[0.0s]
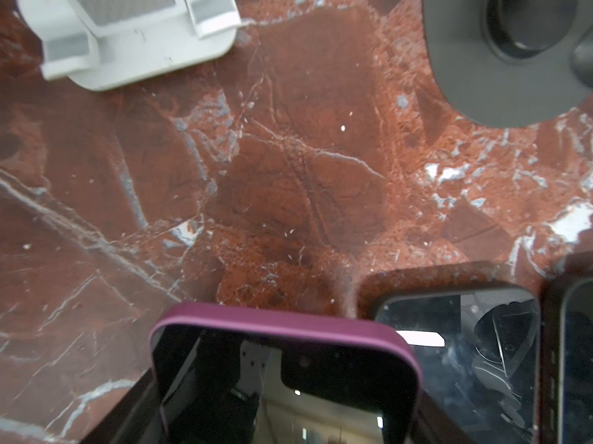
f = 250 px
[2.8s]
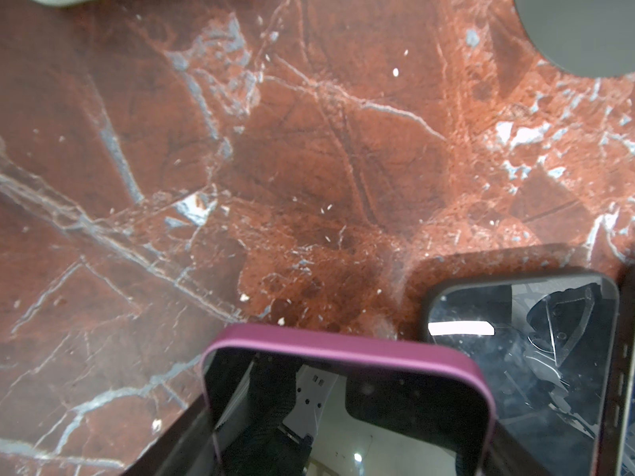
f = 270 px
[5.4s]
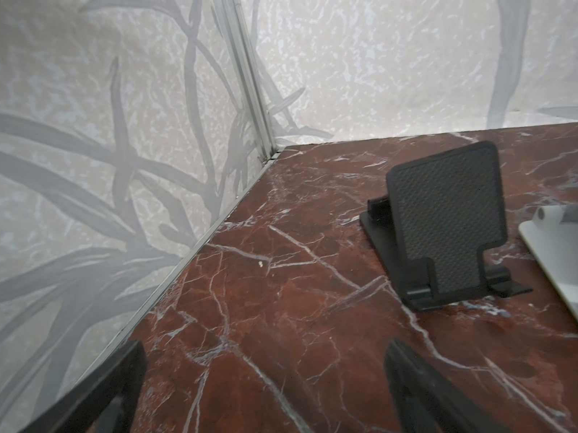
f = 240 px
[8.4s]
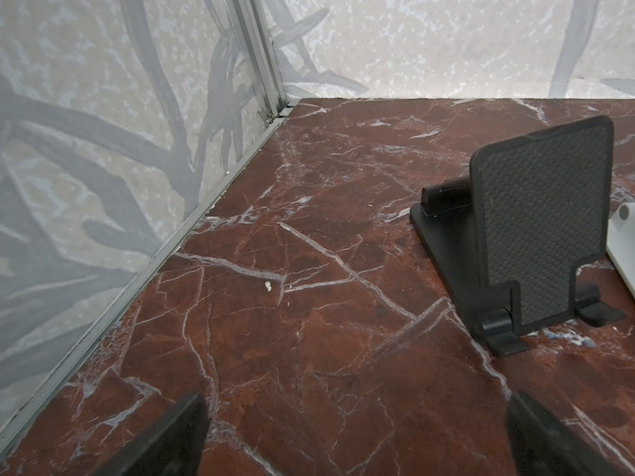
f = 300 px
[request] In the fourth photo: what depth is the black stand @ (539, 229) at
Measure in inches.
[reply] 5.1 inches
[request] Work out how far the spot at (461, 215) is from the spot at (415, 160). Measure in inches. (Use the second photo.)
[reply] 1.0 inches
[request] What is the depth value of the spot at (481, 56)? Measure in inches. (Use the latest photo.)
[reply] 13.7 inches
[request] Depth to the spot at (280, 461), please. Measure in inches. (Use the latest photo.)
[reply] 6.0 inches
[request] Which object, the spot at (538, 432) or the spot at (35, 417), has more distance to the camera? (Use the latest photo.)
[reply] the spot at (35, 417)
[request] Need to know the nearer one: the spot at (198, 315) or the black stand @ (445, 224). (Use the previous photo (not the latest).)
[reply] the black stand @ (445, 224)
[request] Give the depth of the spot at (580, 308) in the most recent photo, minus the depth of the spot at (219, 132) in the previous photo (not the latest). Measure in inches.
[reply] -11.8 inches
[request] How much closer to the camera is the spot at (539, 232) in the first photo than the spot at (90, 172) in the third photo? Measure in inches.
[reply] 5.7 inches
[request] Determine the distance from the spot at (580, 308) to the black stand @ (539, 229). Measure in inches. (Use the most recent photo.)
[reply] 2.2 inches
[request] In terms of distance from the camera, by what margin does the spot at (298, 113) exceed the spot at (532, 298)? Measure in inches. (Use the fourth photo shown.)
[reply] 10.3 inches
